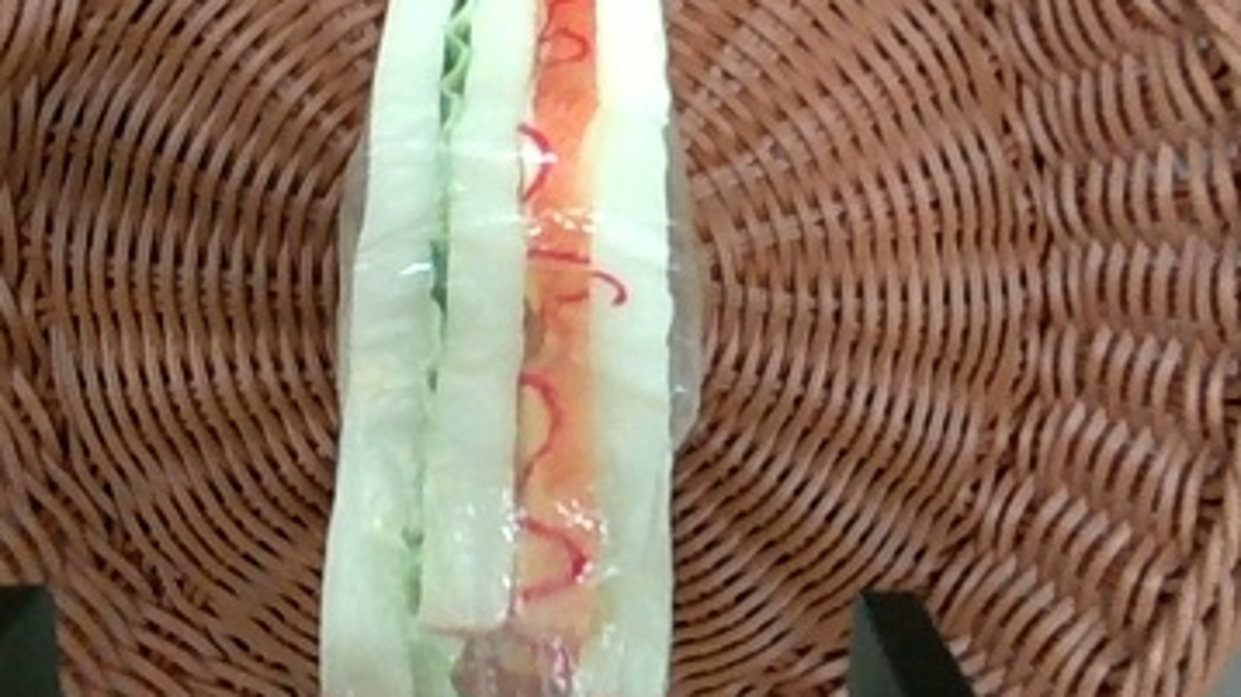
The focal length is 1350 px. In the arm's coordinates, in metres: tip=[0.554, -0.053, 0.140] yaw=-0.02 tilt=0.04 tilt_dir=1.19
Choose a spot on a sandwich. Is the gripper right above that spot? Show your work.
Sandwich: at (511, 338)
Where the gripper would land: (469, 568)
Offset right in the image ≈ 0.005 m
Offset up in the image ≈ 0.025 m
Image right, in the arm's axes = (cos(yaw), sin(yaw)) = (cos(-0.02), sin(-0.02)) = (1.000, -0.020)
Image up, in the arm's axes = (-sin(yaw), cos(yaw)) = (0.020, 1.000)
Move = offset right · image right + offset up · image up = 0.005 · (1.000, -0.020) + 0.025 · (0.020, 1.000) = (0.005, 0.025) m
New position = tip + move = (0.554, -0.053) + (0.005, 0.025) = (0.559, -0.028) m
Distance to move = √(0.005² + 0.025²) = 0.025 m
Lined up (within 0.02 m)? 0.025 ≥ 0.02, so no
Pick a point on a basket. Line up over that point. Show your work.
Basket: at (1027, 164)
Where the gripper would land: (469, 568)
Offset right in the image ≈ 0.113 m
Offset up in the image ≈ 0.039 m
Image right, in the arm's axes = (cos(yaw), sin(yaw)) = (cos(-0.02), sin(-0.02)) = (1.000, -0.020)
Image up, in the arm's axes = (-sin(yaw), cos(yaw)) = (0.020, 1.000)
Move = offset right · image right + offset up · image up = 0.113 · (1.000, -0.020) + 0.039 · (0.020, 1.000) = (0.114, 0.037) m
New position = tip + move = (0.554, -0.053) + (0.114, 0.037) = (0.668, -0.016) m
Distance to move = √(0.114² + 0.037²) = 0.120 m
Lined up before moving (within 0.02 m)? 0.120 ≥ 0.02, so no
